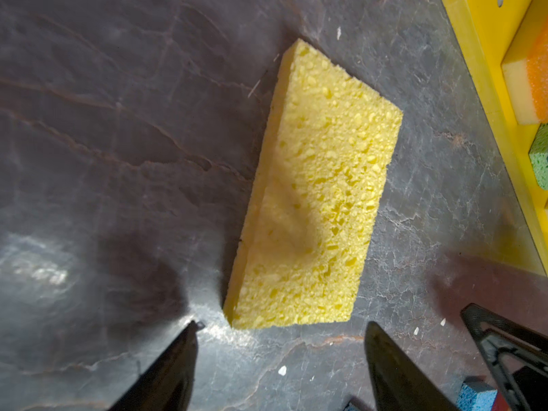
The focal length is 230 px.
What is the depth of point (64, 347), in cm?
8.6
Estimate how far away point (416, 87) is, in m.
0.16
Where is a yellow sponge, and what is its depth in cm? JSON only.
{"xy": [314, 191], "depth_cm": 11.0}
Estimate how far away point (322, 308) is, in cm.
12.7
